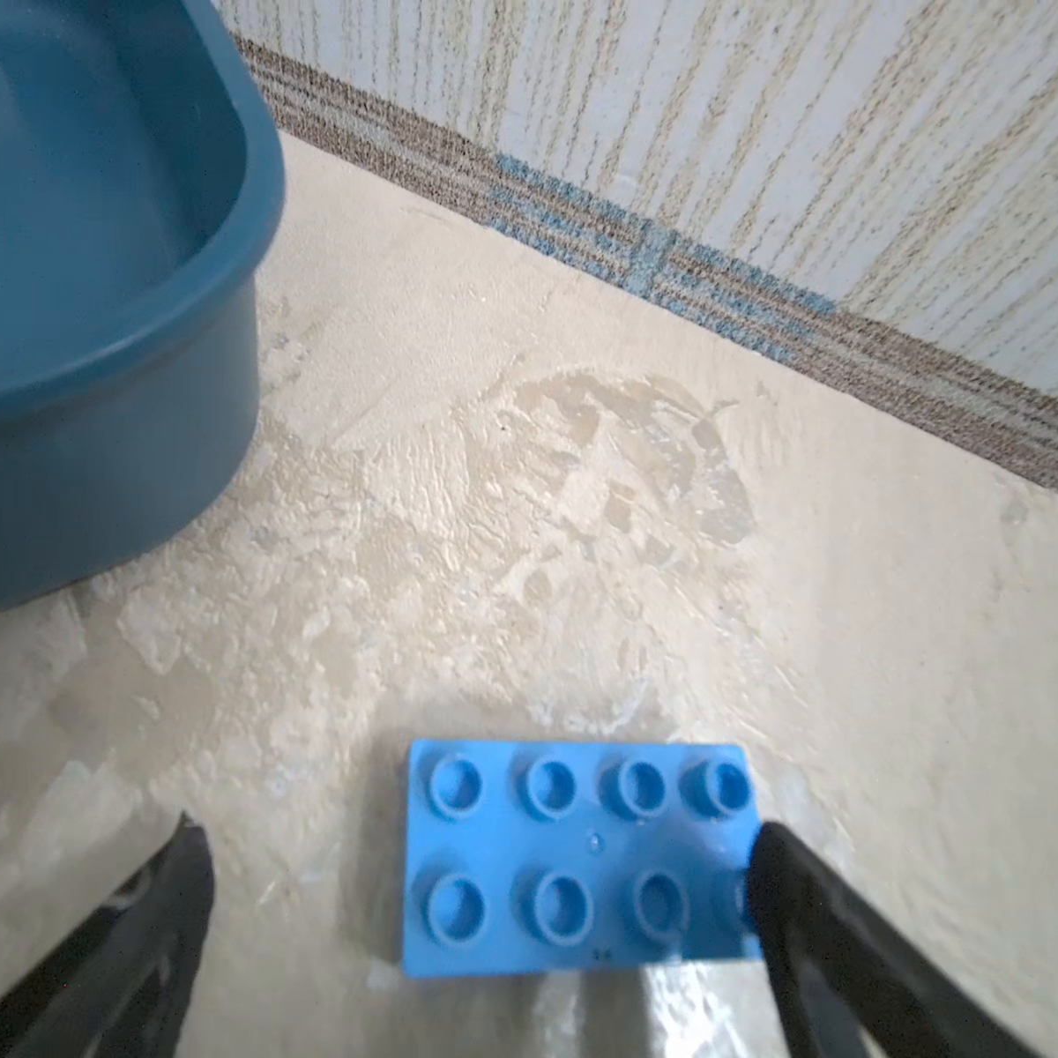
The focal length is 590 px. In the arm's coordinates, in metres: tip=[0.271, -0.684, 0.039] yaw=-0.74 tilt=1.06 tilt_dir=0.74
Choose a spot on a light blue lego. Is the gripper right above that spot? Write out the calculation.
Light blue lego: pixel (579, 861)
Spot straight below the gripper: (469, 855)
Offset right in the image ~ 0.019 m
Offset up in the image ~ 0.000 m
Image right, in the arm's axes = (cos(yaw), sin(yaw)) = (cos(-0.74), sin(-0.74)) = (0.738, -0.674)
Image up, in the arm's axes = (-sin(yaw), cos(yaw)) = (0.674, 0.738)
Move = offset right * image right + offset up * image up = 0.019 * (0.738, -0.674) + 0.000 * (0.674, 0.738) = (0.014, -0.013) m
New position = tip + move = (0.271, -0.684) + (0.014, -0.013) = (0.285, -0.697) m
Length of the move = sqrt(0.014**2 + (-0.013)**2) = 0.019 m
Lined up (within 0.02 m)? 0.019 < 0.02, so yes
